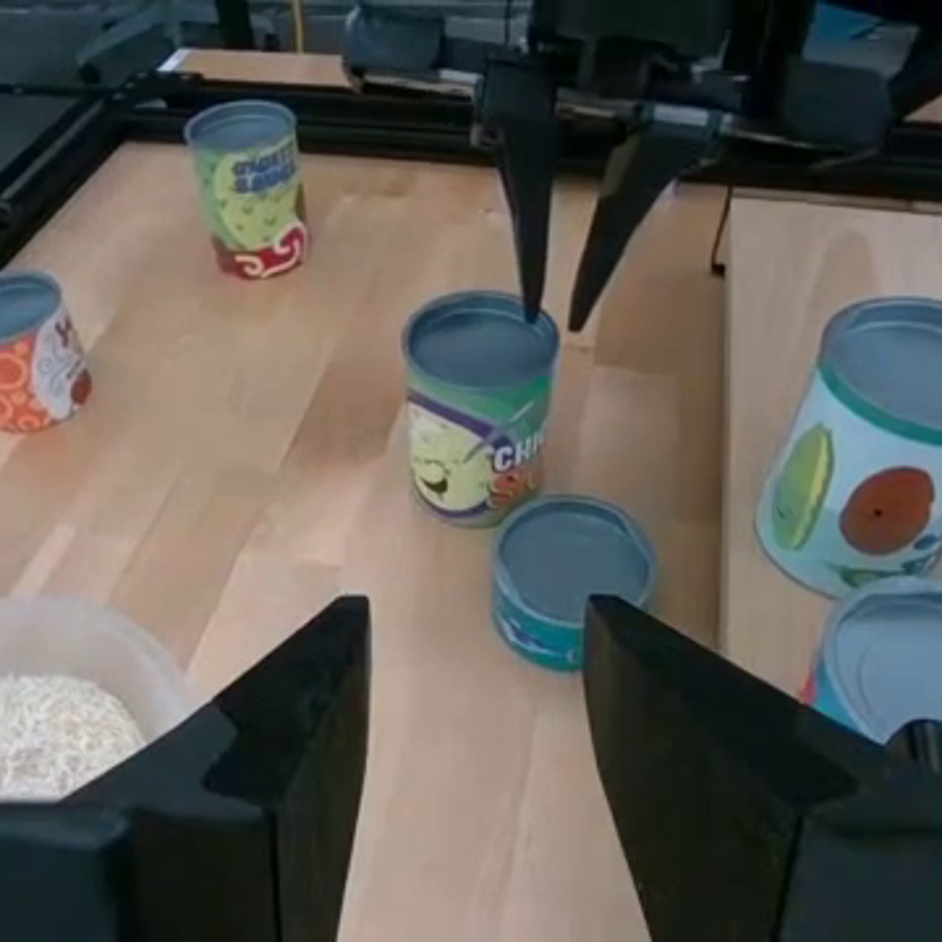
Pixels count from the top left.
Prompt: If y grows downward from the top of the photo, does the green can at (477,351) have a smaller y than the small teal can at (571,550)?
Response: yes

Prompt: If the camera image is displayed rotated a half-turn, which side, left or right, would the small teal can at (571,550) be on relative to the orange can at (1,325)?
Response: left

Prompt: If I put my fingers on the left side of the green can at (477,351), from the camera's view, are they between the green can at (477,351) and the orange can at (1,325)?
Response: yes

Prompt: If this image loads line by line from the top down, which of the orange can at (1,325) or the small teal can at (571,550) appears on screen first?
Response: the orange can

